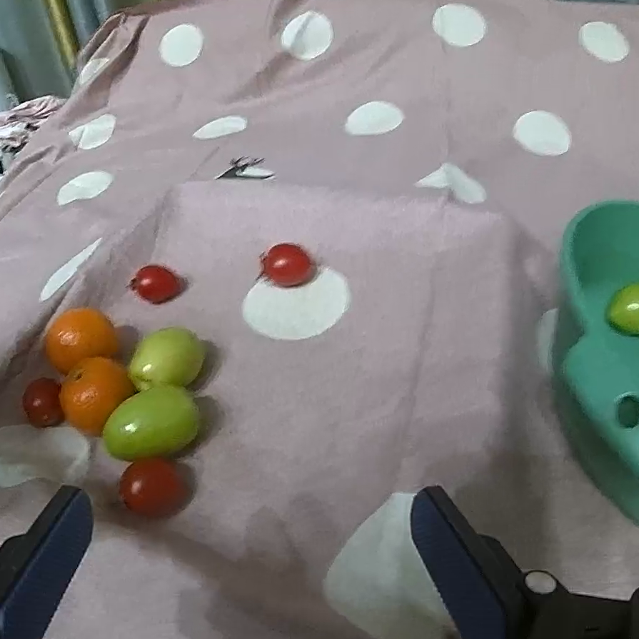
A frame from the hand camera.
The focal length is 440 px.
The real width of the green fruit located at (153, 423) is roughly 0.033 m.
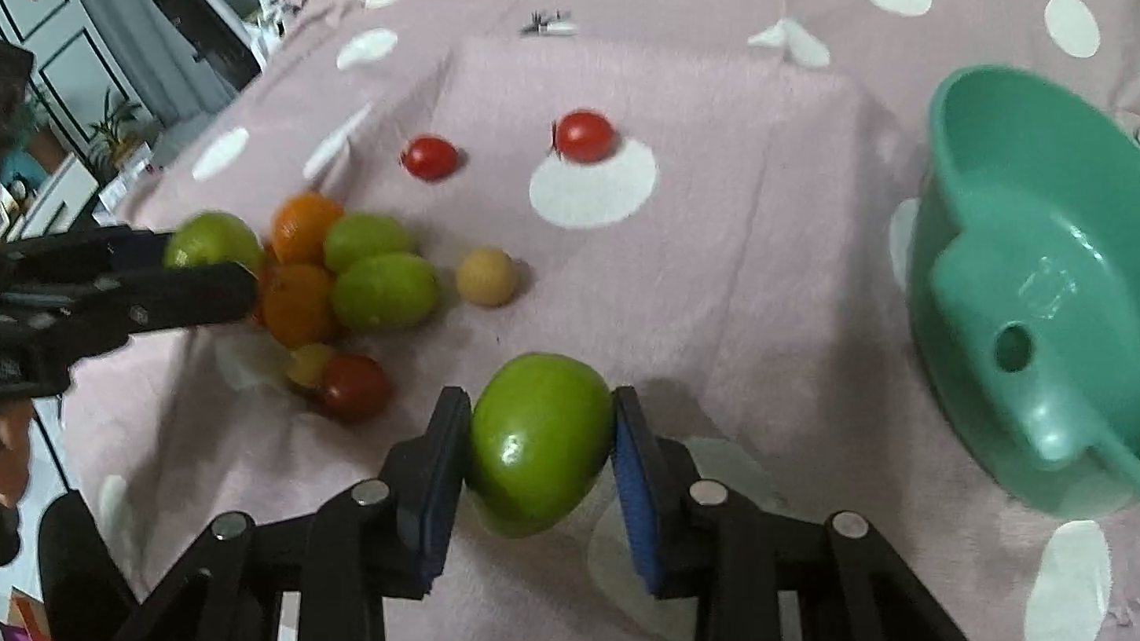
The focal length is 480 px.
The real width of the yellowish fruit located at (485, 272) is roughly 0.027 m.
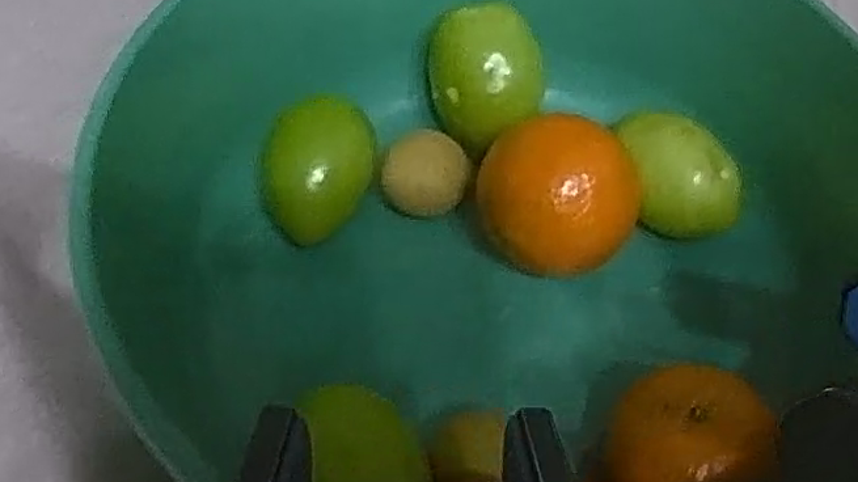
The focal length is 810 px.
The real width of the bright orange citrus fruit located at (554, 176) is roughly 0.045 m.
